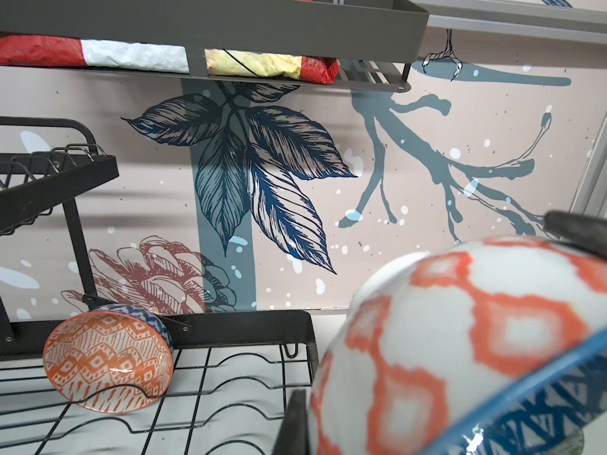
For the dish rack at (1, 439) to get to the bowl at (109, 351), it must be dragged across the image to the right.
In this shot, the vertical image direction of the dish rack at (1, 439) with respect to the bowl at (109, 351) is down.
